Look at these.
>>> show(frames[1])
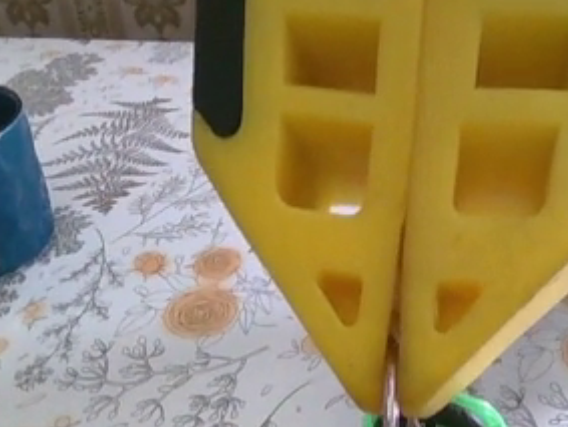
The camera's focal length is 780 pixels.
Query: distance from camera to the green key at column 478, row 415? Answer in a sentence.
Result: The camera sees the green key at column 478, row 415 at a depth of 10.7 centimeters.
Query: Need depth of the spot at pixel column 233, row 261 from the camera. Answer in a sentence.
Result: The distance from the camera to the spot at pixel column 233, row 261 is 44.5 centimeters.
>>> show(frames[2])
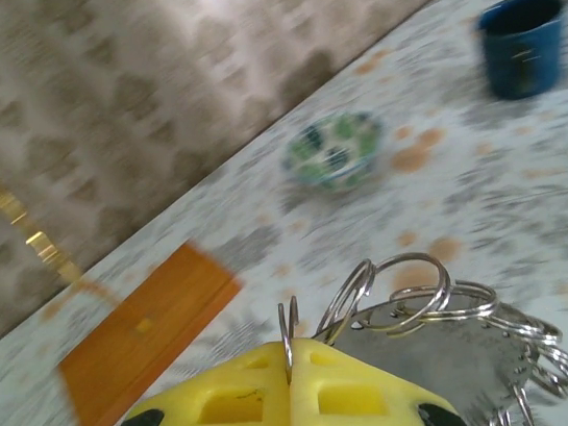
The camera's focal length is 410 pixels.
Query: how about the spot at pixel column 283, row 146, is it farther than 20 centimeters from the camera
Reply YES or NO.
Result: YES
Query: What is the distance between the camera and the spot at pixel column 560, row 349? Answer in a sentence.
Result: The camera is separated from the spot at pixel column 560, row 349 by 27.4 centimeters.
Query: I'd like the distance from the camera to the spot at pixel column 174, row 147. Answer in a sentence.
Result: The spot at pixel column 174, row 147 has a depth from the camera of 62.5 centimeters.
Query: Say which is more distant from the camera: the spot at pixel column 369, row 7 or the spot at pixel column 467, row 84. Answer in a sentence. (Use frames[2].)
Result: From the camera's viewpoint, the farther of the spot at pixel column 369, row 7 and the spot at pixel column 467, row 84 is the spot at pixel column 369, row 7.
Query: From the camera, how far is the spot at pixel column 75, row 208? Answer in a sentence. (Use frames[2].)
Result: The z-distance from the camera to the spot at pixel column 75, row 208 is 58.6 centimeters.
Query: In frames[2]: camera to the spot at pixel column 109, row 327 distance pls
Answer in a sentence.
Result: The z-distance from the camera to the spot at pixel column 109, row 327 is 47.4 centimeters.
